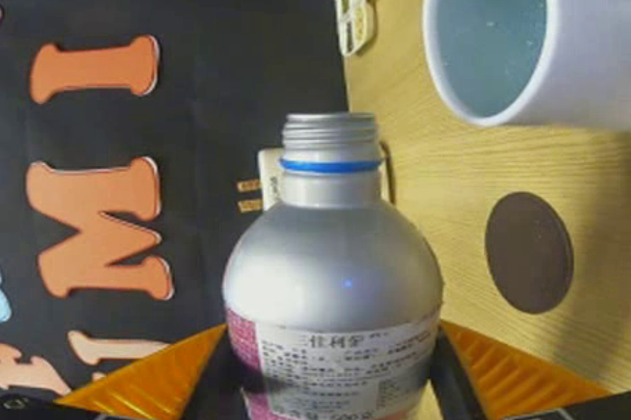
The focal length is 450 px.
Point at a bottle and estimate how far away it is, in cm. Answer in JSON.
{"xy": [336, 282], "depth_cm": 10.6}
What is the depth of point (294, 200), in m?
0.121
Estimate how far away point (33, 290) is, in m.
0.871
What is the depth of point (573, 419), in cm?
6.8
